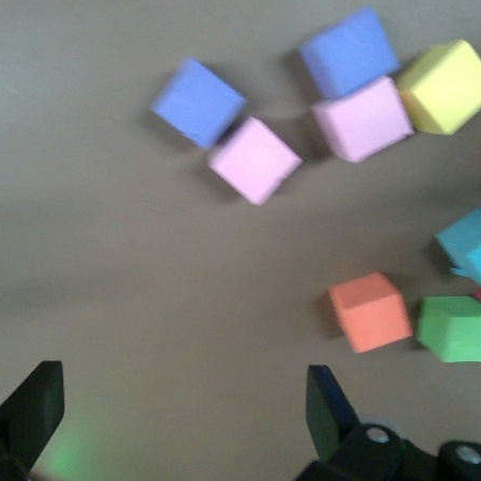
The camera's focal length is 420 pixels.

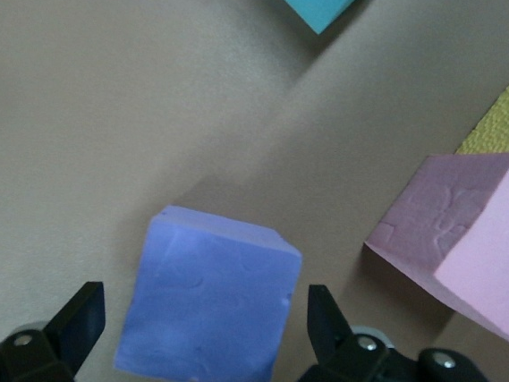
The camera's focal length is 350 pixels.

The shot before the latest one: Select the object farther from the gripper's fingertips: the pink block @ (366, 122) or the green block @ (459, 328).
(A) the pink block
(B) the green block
B
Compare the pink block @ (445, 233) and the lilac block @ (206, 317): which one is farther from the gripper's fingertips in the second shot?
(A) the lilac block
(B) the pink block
B
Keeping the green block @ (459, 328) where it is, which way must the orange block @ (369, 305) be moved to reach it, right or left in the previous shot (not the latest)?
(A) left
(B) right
B
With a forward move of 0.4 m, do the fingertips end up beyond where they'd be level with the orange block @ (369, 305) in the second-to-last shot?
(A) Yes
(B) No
A
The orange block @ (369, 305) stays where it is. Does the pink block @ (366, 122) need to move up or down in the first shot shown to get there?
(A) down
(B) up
A
